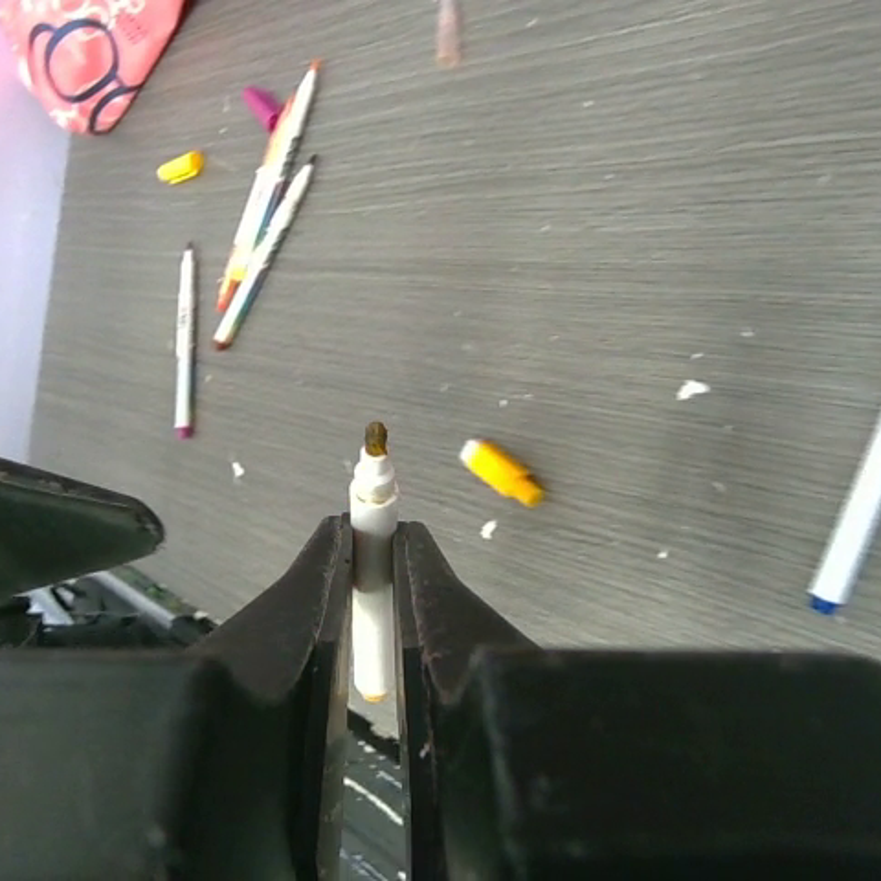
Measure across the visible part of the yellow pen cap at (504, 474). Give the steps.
True size ≈ 4.2 cm
Opposite edges: (465, 446), (541, 500)
Size in the image = √((541 - 465)² + (500 - 446)²) = 93 px
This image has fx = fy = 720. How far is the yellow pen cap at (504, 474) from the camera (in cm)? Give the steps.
Depth = focal length × true size / size in the image = 720 × 4.2 / 93 = 32.5 cm
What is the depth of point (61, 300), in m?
0.634
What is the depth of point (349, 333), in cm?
39.1
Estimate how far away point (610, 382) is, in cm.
29.0
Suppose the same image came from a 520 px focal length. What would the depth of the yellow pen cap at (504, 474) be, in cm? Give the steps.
Depth = focal length × true size / size in the image = 520 × 4.2 / 93 = 23.5 cm
